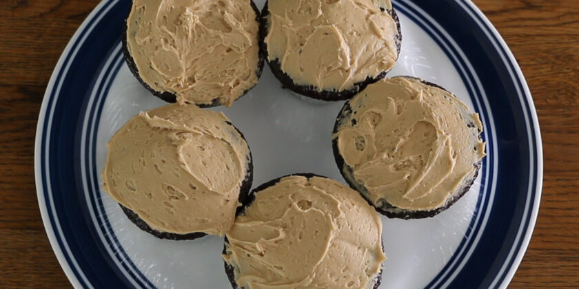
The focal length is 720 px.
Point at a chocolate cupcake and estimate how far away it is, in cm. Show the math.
Position in the image: (408, 147)
Edges: (336, 120), (477, 173)
Size in the image = sqrt((477 - 336)^2 + (173 - 120)^2) = 151 px
Actual size ≈ 7.0 cm
Depth = focal length * actual size / size in the image = 720 * 7.0 / 151 = 33.4 cm
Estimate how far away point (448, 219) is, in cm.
37.4
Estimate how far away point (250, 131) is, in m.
0.373
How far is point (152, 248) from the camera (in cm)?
36.2
